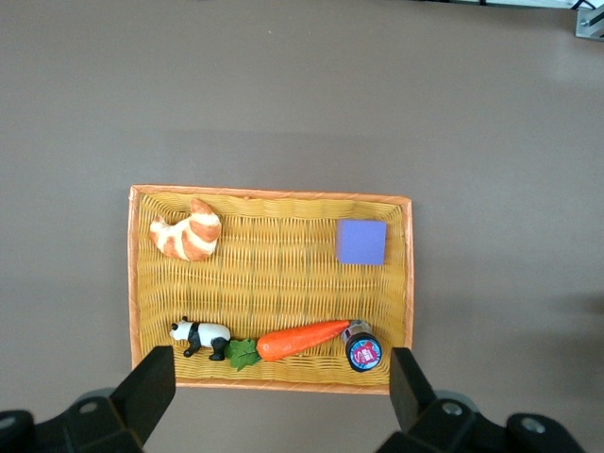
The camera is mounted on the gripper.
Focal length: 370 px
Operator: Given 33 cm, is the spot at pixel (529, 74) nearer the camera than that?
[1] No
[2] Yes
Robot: 1
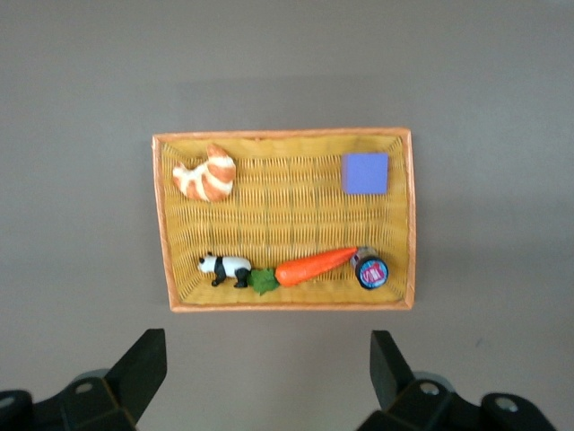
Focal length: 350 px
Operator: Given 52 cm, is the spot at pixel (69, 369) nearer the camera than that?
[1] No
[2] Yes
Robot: 1
